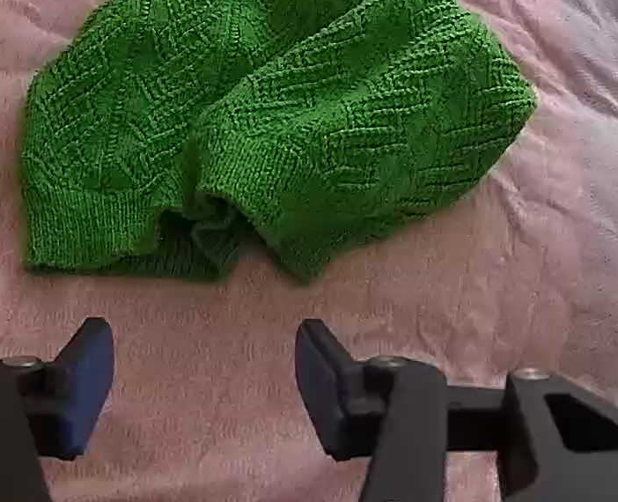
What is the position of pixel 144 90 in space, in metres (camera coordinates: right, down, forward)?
(-0.113, -0.111, 0.436)

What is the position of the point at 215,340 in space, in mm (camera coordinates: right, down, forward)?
(-55, 54, 390)

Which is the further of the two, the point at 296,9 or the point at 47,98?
the point at 296,9

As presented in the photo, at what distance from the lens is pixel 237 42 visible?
0.465 m

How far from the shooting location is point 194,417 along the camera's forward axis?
367 millimetres

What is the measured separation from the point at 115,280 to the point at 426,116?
0.225 metres

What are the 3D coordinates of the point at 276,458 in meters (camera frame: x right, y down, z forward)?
(-0.016, 0.121, 0.371)

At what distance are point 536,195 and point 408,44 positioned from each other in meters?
0.156

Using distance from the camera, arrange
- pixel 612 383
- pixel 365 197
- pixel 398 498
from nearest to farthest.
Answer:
pixel 398 498 → pixel 365 197 → pixel 612 383

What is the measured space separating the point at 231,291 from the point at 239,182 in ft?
0.232

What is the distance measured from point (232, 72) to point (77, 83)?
0.365 feet

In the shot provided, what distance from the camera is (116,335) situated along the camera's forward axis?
36.9 cm

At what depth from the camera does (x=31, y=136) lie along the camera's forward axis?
1.271 feet

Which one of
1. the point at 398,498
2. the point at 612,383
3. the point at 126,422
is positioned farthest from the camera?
the point at 612,383

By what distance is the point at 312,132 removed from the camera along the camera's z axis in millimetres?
392

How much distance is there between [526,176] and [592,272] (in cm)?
9.3

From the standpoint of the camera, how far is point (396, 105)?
41.9cm

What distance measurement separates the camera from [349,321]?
16.56 inches

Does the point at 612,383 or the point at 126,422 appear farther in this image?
the point at 612,383

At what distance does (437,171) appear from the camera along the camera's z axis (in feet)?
1.437

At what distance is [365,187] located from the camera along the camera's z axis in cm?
40.3

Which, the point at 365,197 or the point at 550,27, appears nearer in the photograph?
the point at 365,197

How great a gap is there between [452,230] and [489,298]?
0.183 ft
